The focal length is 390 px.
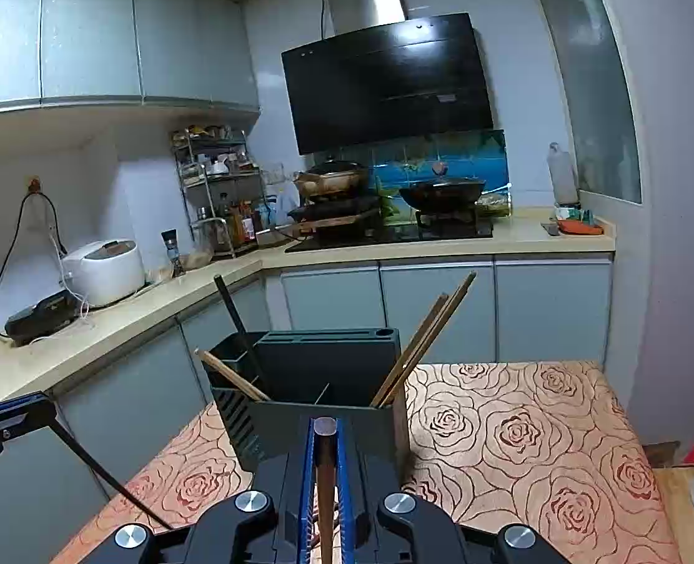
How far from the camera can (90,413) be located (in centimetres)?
69.3

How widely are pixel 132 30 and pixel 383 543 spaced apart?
1602mm

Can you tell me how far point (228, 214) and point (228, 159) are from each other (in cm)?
31.4

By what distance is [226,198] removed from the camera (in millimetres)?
1658

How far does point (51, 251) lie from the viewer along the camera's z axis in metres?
1.17

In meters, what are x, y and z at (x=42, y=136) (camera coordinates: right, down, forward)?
(-1.043, -0.564, 0.968)

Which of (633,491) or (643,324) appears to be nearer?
(633,491)

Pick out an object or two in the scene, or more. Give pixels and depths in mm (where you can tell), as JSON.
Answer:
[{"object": "rice cooker", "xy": [104, 272], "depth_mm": 1074}, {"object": "brown chopstick", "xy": [326, 519]}]

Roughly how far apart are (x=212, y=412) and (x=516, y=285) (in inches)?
36.38

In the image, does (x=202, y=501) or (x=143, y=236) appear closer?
(x=202, y=501)

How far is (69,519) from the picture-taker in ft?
1.85

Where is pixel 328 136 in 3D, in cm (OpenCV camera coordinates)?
(-7.3, -64.5, 161.5)

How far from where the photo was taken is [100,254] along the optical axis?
1081mm

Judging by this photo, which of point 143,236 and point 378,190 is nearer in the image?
point 143,236

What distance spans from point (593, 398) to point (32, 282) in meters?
1.66

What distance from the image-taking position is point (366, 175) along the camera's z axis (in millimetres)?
1489

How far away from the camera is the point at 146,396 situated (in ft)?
2.82

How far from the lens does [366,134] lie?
156.3cm
